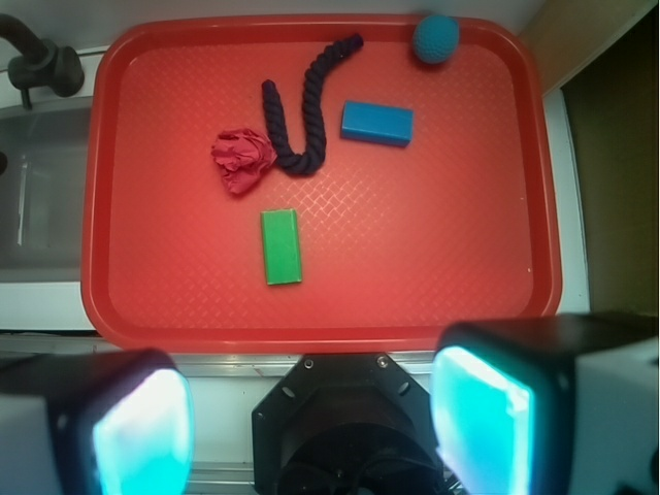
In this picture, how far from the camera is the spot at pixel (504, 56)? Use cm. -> approximately 31.2 cm
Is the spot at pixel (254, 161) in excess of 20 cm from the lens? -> yep
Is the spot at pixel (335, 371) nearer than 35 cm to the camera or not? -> yep
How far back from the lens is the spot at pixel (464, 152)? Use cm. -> approximately 30.9 cm
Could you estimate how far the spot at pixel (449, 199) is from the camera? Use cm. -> approximately 30.4 cm
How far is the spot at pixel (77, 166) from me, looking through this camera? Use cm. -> approximately 31.8 cm
